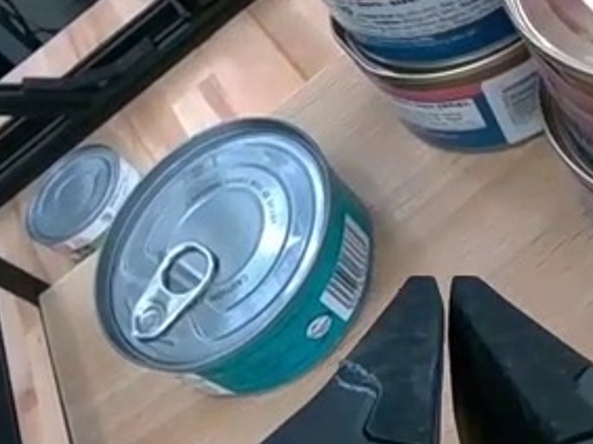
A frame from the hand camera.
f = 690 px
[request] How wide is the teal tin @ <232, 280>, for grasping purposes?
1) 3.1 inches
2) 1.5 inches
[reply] 1
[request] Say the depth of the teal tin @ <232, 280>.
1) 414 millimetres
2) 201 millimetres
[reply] 2
